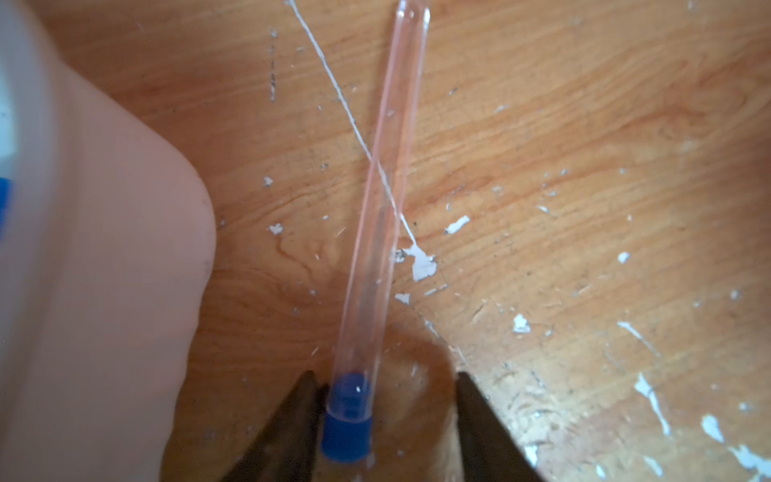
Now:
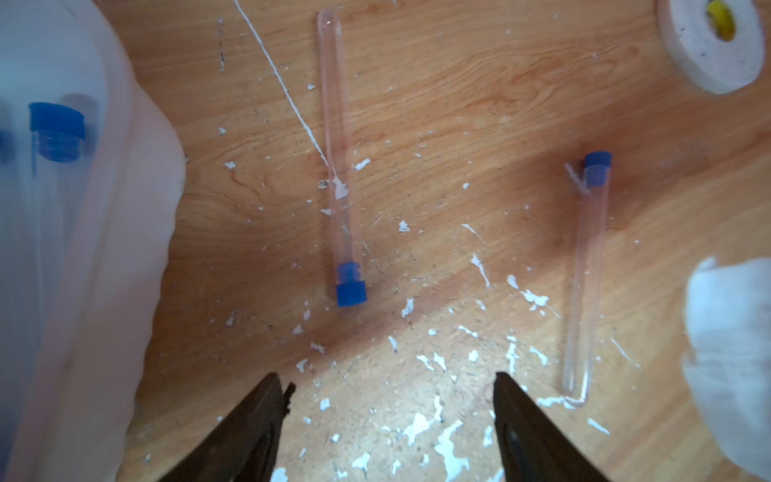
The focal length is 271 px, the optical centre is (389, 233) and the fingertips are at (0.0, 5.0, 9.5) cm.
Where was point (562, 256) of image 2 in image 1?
out of view
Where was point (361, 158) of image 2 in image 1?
[455, 215]
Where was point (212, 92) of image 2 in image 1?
[258, 130]
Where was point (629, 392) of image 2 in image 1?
out of view
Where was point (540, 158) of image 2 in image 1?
[755, 210]
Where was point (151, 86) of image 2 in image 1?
[185, 127]
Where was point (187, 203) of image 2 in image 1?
[219, 283]
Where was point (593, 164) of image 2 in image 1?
out of view
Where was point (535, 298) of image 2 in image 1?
[756, 461]
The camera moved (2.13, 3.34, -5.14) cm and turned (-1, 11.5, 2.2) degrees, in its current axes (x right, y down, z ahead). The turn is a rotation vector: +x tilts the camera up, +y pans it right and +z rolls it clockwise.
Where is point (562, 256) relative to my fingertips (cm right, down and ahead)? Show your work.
Same point in image 1: out of view, so can't triangulate
Estimated depth ≈ 18.9 cm
Right of the camera = (x − centre x) × depth ÷ focal length = (562 − 389) × 18.9 ÷ 271 = 12.1 cm
Down from the camera = (y − centre y) × depth ÷ focal length = (256 − 233) × 18.9 ÷ 271 = 1.6 cm
Offset = (right, down, depth) − fingertips = (12.1, 1.6, 18.9) − (0.0, 5.0, 9.5) = (12.1, -3.4, 9.4) cm
Between the fingers? no
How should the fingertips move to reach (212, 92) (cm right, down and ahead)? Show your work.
Same point in image 1: (258, 130)
Lens distortion: small
With the camera's turn undone = (258, 130) rotated by (1, -11.5, -2.2) degrees = (176, 117)
Shift in x = 176 − 212 = -36 px
Pixels from centre = 176 − 389 = -213 px
Depth = (focal length × move right − pixels from centre × move ahead) ÷ shift = (271 × 2.13 − (-213) × (-5.14)) ÷ (-36) = (577.23 − 1094.82) ÷ (-36) = -517.59 ÷ (-36) = 14.4 cm
Right of the camera ≈ -9.5 cm
Down from the camera ≈ -7.0 cm
Offset = (right, down, depth) − fingertips = (-9.5, -7.0, 14.4) − (0.0, 5.0, 9.5) = (-9.5, -12.0, 4.9) cm
Between the fingers? no
